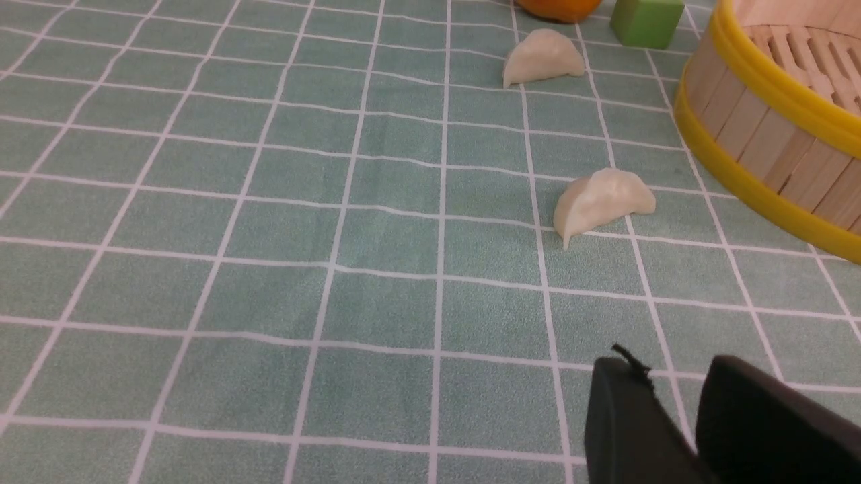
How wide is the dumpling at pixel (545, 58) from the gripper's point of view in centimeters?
3.2
